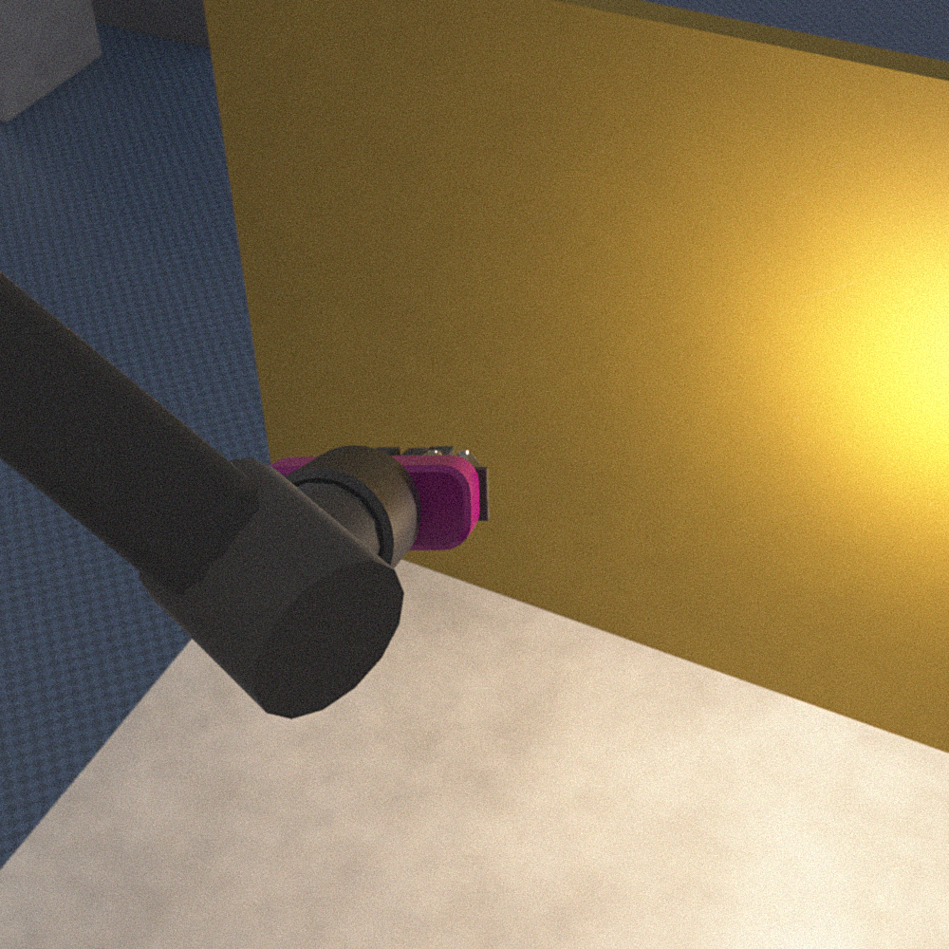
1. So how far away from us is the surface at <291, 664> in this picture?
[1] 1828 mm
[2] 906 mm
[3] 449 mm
3
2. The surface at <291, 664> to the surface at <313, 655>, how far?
8 mm
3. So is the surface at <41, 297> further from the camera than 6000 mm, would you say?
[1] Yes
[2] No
2
